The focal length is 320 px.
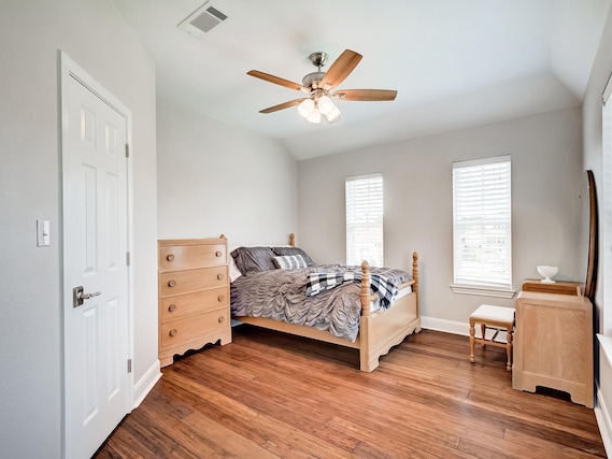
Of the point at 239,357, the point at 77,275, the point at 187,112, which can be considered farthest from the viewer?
the point at 187,112

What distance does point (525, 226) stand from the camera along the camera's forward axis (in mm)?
3421

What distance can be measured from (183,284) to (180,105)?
2.08 meters

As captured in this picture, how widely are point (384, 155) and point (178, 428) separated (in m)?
3.82

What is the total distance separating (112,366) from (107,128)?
4.88ft

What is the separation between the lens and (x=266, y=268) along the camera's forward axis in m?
4.23

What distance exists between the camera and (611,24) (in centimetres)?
178

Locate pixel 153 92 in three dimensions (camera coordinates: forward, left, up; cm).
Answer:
(277, 131, 117)

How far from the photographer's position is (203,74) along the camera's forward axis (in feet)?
9.90

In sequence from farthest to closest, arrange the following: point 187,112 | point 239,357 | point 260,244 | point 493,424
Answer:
point 260,244 > point 187,112 > point 239,357 > point 493,424

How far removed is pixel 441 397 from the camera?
241 centimetres

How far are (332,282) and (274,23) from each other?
87.0 inches

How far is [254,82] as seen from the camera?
10.4ft

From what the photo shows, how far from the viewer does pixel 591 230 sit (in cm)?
234

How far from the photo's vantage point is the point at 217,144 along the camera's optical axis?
4.25 m

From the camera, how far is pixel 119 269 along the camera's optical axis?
216 cm

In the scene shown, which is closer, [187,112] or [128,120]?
[128,120]

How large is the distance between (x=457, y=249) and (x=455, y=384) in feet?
5.71

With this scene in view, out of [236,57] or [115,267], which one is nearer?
[115,267]

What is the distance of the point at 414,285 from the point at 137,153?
128 inches

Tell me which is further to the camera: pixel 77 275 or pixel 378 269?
pixel 378 269

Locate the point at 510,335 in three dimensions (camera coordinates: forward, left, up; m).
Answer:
(2.79, -1.80, -0.94)

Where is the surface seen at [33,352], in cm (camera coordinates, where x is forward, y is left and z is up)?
(138, 115, -52)
